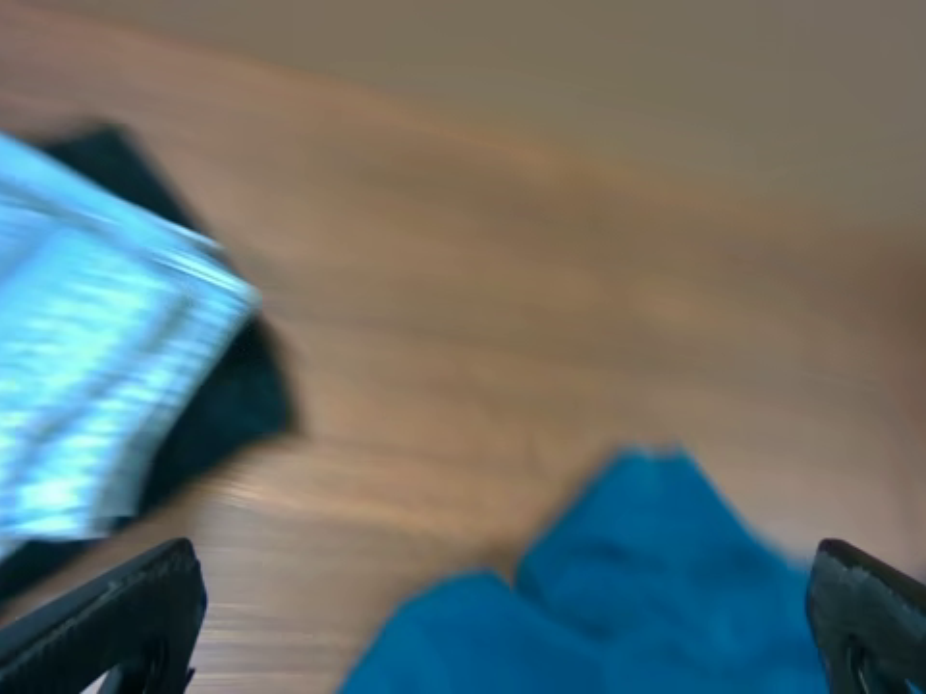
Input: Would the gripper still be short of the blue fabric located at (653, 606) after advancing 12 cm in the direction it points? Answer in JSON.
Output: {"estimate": true}
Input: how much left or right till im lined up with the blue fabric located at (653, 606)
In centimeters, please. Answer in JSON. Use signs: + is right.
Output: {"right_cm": 9.8}
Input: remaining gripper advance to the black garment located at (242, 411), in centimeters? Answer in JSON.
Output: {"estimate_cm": 25.0}
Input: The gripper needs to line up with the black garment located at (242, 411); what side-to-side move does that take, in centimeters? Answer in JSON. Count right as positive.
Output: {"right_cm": -16.1}
